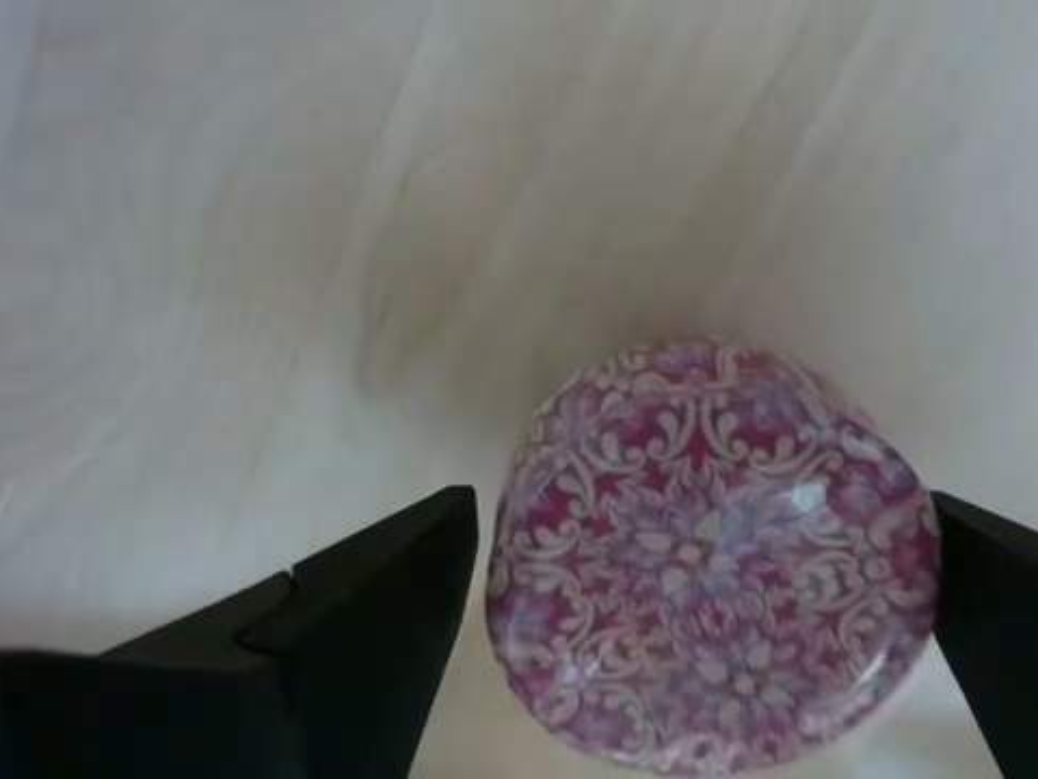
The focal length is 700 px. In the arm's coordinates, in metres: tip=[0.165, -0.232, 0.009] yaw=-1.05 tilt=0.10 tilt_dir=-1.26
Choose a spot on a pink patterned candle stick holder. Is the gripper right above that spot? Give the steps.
Pink patterned candle stick holder: at (710, 550)
Where the gripper would land: (689, 518)
Offset right in the image ≈ -0.002 m
Offset up in the image ≈ 0.008 m, ignoring height (the point only appears below the landing spot because of the viewpoint)
Image right, in the arm's axes = (cos(yaw), sin(yaw)) = (cos(-1.05), sin(-1.05)) = (0.498, -0.867)
Image up, in the arm's axes = (-sin(yaw), cos(yaw)) = (0.867, 0.498)
Move = offset right × image right + offset up × image up = -0.002 × (0.498, -0.867) + 0.008 × (0.867, 0.498) = (0.006, 0.006) m
Target = tip + move = (0.165, -0.232) + (0.006, 0.006) = (0.171, -0.226) m
Distance to move = √(0.006² + 0.006²) = 0.008 m
Lined up (within 0.02 m)? 0.008 < 0.02, so yes
